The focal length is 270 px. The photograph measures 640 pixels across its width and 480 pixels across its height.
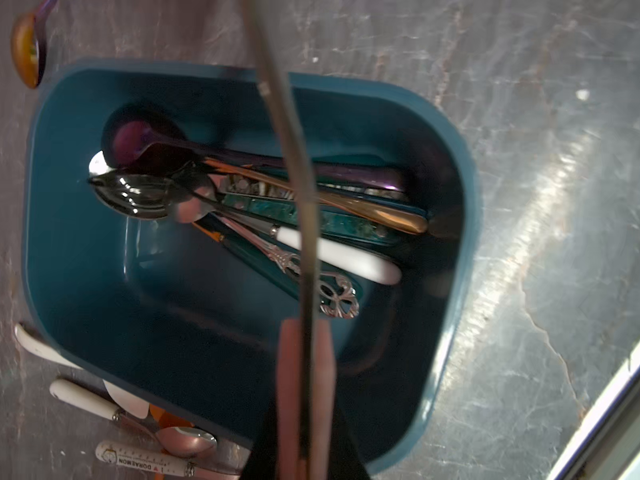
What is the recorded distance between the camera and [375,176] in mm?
158

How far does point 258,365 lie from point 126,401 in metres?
0.136

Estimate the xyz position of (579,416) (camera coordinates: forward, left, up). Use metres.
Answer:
(0.161, -0.145, -0.093)

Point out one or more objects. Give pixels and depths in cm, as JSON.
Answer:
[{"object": "box", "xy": [64, 270], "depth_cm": 17.5}, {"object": "stored spoons", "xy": [155, 195], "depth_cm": 17.6}]

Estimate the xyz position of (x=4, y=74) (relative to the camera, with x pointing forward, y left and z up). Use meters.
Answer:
(0.239, 0.304, 0.149)

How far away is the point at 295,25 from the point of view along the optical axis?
0.581ft

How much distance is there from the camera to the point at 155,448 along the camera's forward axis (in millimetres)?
220

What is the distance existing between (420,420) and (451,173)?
94mm

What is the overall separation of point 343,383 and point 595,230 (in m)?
0.160

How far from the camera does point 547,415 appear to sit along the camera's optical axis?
0.539ft

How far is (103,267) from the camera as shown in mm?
199

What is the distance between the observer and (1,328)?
0.266 meters

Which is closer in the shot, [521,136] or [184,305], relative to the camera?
[521,136]

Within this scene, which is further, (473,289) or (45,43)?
(45,43)

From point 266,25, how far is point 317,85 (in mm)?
110

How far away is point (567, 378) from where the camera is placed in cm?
16.1

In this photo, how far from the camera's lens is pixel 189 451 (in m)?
0.211

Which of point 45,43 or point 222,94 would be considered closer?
point 222,94
